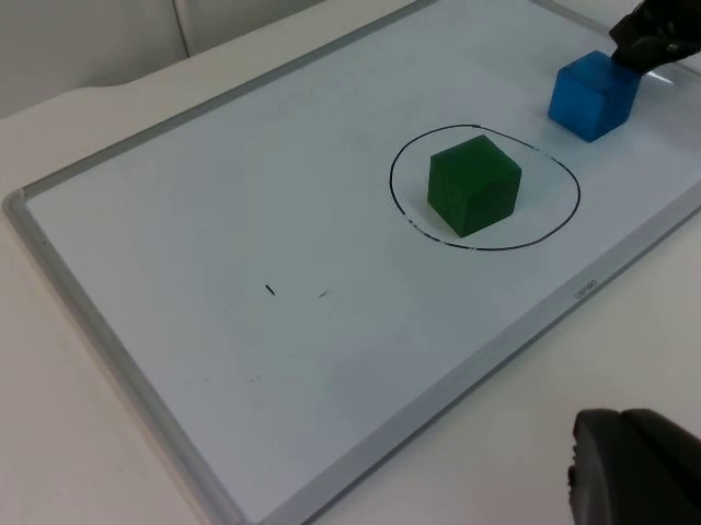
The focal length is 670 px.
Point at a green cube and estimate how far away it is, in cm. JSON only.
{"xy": [473, 184], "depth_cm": 49.4}
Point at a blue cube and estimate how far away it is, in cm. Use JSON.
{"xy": [592, 97], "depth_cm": 58.1}
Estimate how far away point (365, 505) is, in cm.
39.4
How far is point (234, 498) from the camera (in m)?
0.399
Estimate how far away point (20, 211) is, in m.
0.573
